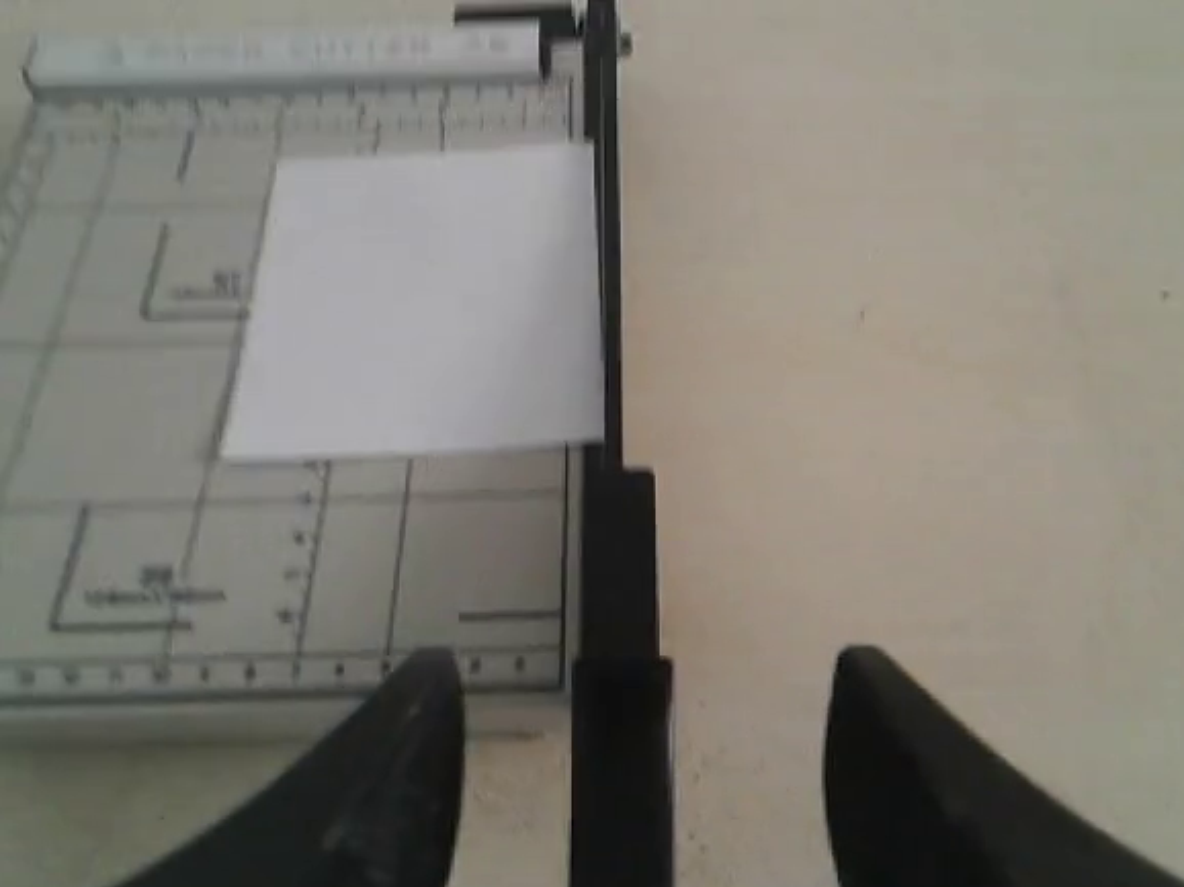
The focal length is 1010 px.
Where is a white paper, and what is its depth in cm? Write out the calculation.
Position in the image: (425, 312)
Opposite edges: (251, 313), (596, 293)
Apparent size = √((596 - 251)² + (313 - 293)²) = 346 px
True size ≈ 9.5 cm
Distance from the camera = focal length · true size / apparent size = 1010 · 9.5 / 346 = 27.7 cm
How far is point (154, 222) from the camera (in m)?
0.298
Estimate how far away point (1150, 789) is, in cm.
24.9
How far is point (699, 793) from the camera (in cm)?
25.0
